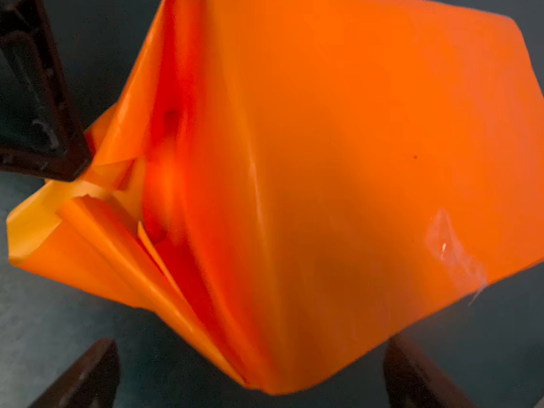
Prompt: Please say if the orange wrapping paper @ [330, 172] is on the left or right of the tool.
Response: Right, that's it.

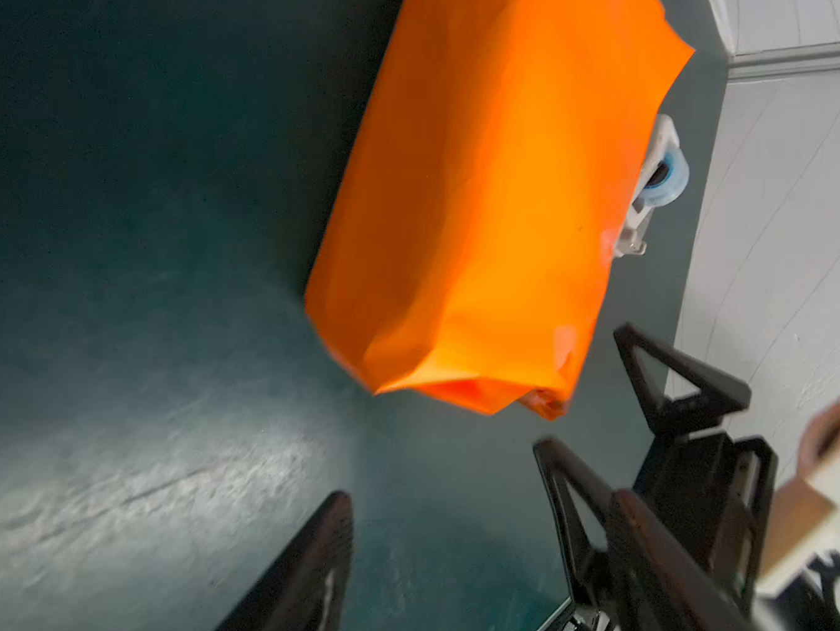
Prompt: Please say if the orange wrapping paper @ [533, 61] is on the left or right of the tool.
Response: Right, that's it.

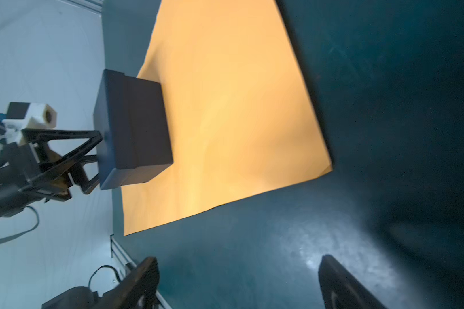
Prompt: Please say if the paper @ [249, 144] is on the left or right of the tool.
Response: Right, that's it.

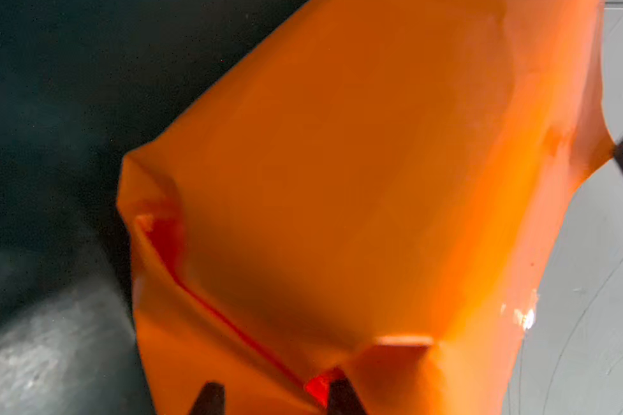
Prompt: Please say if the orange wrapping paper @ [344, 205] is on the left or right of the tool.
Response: Right, that's it.

